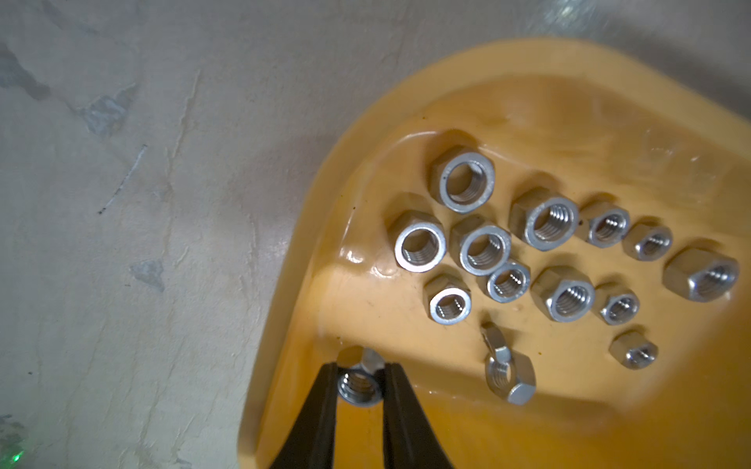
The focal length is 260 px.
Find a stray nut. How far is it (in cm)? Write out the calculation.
Position in the image: (561, 290)
Endpoints: (544, 312), (582, 273)
Size in the image = sqrt((582 - 544)^2 + (312 - 273)^2) = 54 px
True size: about 2.5 cm
Depth = focal length * true size / size in the image = 260 * 2.5 / 54 = 12.0 cm
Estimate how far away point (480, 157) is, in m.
0.10
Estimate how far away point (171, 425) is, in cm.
16.6
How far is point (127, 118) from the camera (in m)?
0.10
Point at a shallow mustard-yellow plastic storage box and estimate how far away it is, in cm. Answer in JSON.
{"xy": [583, 124], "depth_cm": 11.1}
